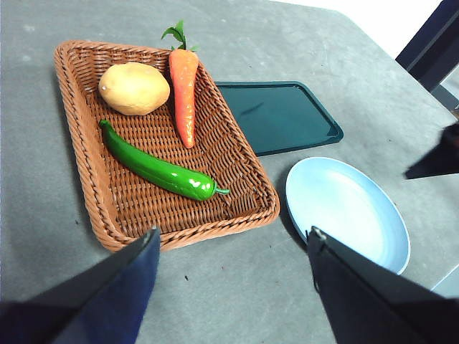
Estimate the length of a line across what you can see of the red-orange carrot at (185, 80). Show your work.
Real size ≈ 15.6 cm
Opposite edges: (176, 25), (194, 135)
Size in pixels = √((194 - 176)² + (135 - 25)²) = 111 px
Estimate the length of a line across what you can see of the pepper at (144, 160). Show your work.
Real size ≈ 14.3 cm
Opposite edges: (102, 137), (211, 196)
Size in pixels = √((211 - 102)² + (196 - 137)²) = 124 px
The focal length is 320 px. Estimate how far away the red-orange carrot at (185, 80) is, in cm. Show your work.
Depth = focal length × real size / size in pixels = 320 × 15.6 / 111 = 45.0 cm
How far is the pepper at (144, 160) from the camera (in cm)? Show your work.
Depth = focal length × real size / size in pixels = 320 × 14.3 / 124 = 36.9 cm
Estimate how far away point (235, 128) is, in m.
0.41
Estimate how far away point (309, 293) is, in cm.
37.8
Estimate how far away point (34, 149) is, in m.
0.36
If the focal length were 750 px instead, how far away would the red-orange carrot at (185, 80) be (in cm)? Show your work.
Depth = focal length × real size / size in pixels = 750 × 15.6 / 111 = 105.4 cm
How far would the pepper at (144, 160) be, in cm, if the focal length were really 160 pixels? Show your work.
Depth = focal length × real size / size in pixels = 160 × 14.3 / 124 = 18.5 cm
